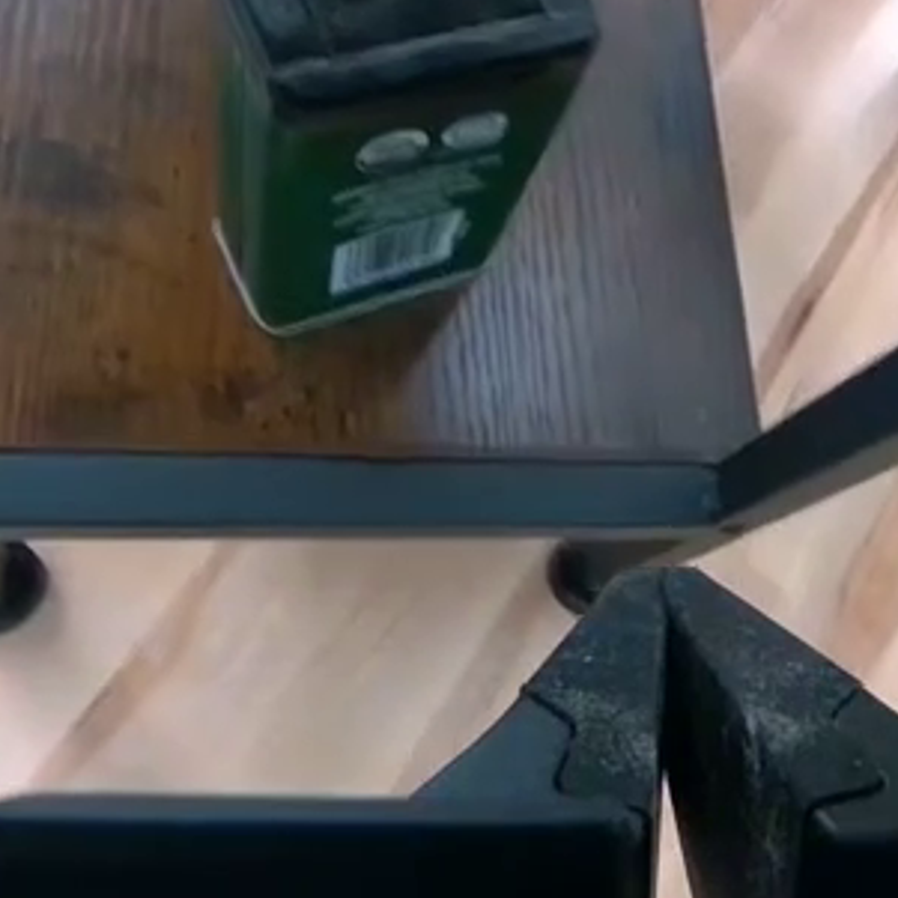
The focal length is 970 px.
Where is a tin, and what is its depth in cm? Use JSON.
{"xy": [389, 120], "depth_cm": 15.8}
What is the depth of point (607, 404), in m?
0.230
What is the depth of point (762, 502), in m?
0.214
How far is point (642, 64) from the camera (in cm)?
26.5
